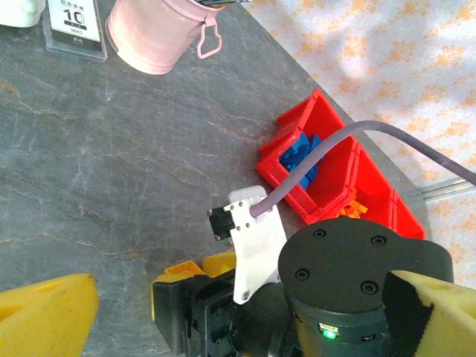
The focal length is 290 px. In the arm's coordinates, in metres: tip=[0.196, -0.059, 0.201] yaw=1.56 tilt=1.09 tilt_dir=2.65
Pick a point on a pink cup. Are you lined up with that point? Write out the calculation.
Pink cup: pixel (151, 33)
Going straight down, the gripper lands at: (75, 307)
Gap right in the image ≈ 0.002 m
Gap up in the image ≈ 0.261 m
Image right, in the arm's axes = (cos(yaw), sin(yaw)) = (cos(1.56), sin(1.56)) = (0.011, 1.000)
Image up, in the arm's axes = (-sin(yaw), cos(yaw)) = (-1.000, 0.011)
Move = gap right × image right + gap up × image up = 0.002 × (0.011, 1.000) + 0.261 × (-1.000, 0.011) = (-0.261, 0.005) m
New position = tip + move = (0.196, -0.059) + (-0.261, 0.005) = (-0.065, -0.054) m
Distance to move = √((-0.261)² + 0.005²) = 0.261 m
Lined up (within 0.02 m)? 0.261 ≥ 0.02, so no
